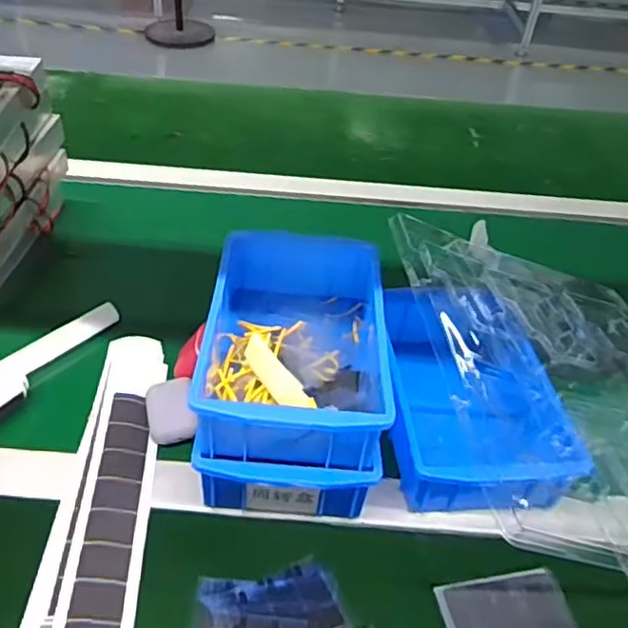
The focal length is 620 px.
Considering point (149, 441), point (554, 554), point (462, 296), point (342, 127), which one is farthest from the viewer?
point (342, 127)

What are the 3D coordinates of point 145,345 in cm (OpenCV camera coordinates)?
(-16.3, 2.9, 60.1)

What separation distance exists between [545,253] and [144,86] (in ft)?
2.433

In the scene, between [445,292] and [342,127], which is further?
[342,127]

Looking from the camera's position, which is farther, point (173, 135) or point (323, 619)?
point (173, 135)

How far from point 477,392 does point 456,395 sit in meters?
0.021

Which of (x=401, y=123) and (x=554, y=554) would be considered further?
(x=401, y=123)

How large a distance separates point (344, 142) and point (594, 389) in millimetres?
589

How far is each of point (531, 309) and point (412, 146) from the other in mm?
442

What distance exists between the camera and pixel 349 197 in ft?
2.926

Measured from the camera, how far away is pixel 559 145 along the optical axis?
102.1cm

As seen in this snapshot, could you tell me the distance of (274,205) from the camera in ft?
2.929

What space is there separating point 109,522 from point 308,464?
15.3 centimetres

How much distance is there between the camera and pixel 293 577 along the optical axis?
1.513 ft

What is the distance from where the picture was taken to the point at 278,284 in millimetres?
567

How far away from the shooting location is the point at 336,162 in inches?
37.64

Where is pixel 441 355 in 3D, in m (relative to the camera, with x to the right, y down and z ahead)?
(0.116, 0.036, 0.581)

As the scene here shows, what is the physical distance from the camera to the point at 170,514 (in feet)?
1.584

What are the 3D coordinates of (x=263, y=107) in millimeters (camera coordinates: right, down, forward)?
(-90, -365, 1063)

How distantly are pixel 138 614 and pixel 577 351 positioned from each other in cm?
43.1

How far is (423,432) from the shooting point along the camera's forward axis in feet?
1.878

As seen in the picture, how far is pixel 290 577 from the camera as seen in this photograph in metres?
0.460

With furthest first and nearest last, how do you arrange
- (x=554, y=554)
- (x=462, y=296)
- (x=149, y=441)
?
(x=462, y=296)
(x=149, y=441)
(x=554, y=554)
